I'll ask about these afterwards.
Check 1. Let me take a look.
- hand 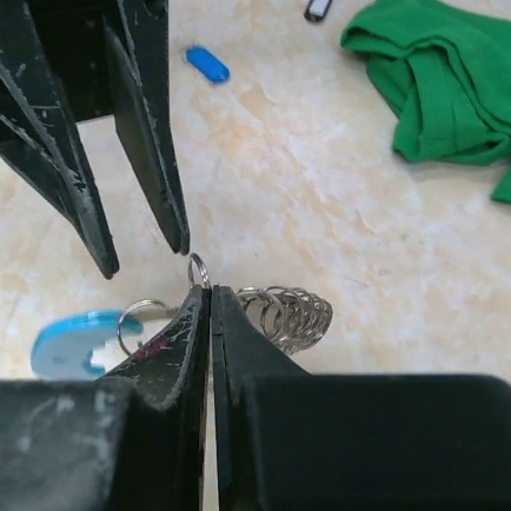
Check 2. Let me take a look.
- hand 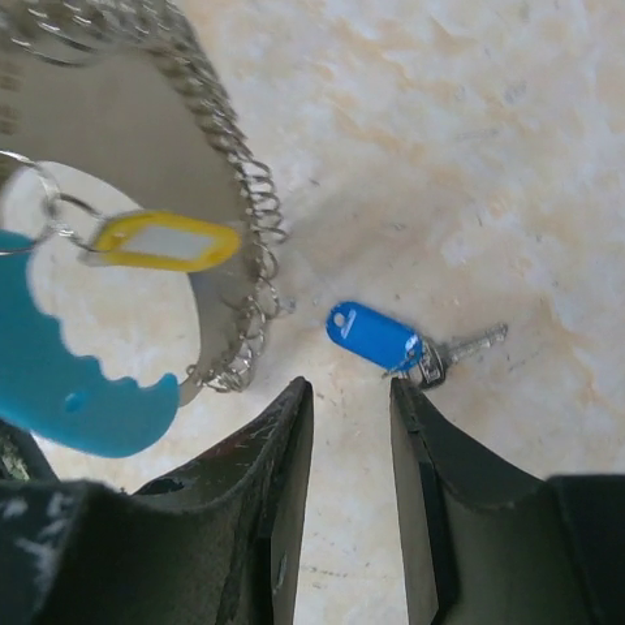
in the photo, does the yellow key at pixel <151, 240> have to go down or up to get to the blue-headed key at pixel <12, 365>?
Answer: Down
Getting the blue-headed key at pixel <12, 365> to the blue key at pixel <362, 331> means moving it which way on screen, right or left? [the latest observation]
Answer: Right
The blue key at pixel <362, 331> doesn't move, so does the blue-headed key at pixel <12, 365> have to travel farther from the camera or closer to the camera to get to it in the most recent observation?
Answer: Farther
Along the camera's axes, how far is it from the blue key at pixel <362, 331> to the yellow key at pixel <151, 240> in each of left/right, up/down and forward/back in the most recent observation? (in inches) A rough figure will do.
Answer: Left 2 inches; up 1 inch; back 4 inches
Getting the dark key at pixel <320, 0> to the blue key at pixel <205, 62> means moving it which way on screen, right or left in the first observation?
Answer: Left
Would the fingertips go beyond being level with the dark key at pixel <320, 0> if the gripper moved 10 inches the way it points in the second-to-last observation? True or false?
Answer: False
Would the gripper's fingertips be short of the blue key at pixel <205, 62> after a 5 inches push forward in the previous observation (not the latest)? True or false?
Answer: True
